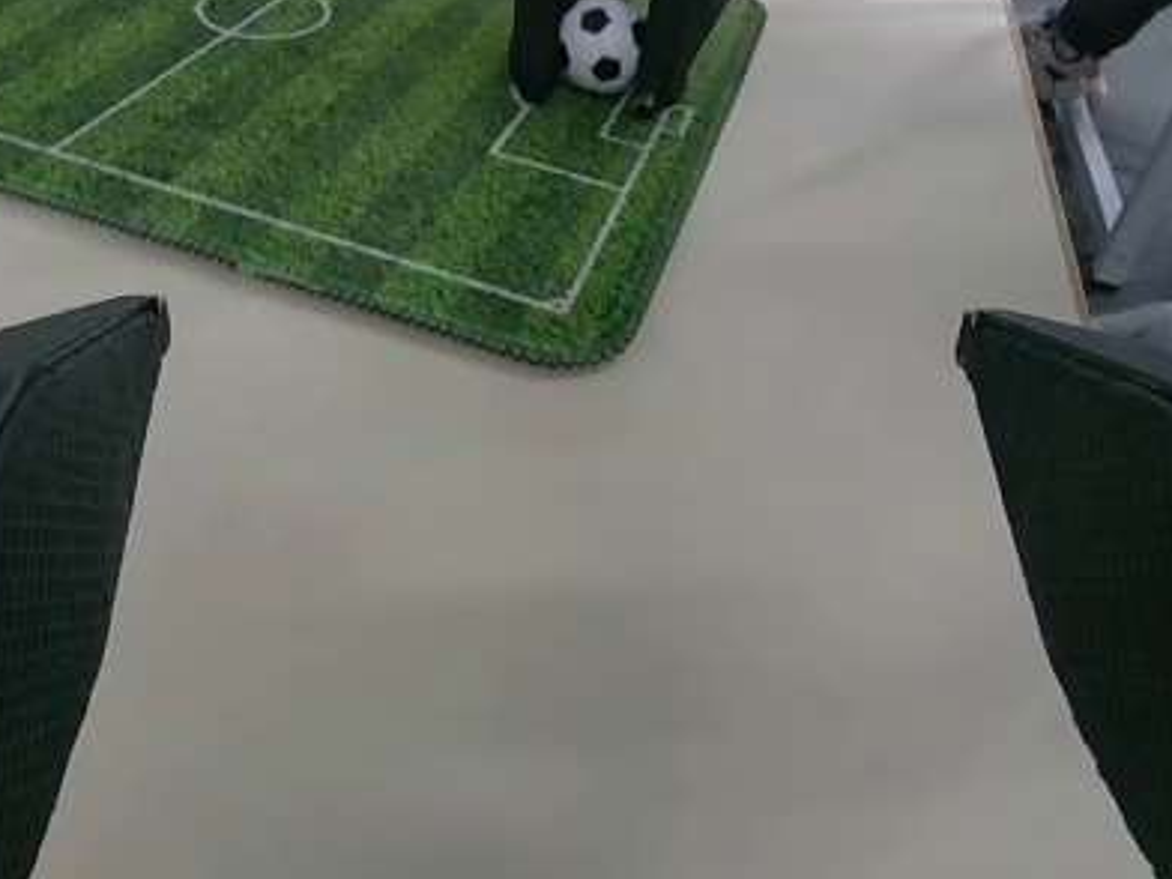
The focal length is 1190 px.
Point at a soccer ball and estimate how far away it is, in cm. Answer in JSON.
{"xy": [605, 28], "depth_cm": 26.7}
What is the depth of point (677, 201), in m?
0.238
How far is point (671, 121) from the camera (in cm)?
27.0
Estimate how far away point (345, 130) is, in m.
0.247
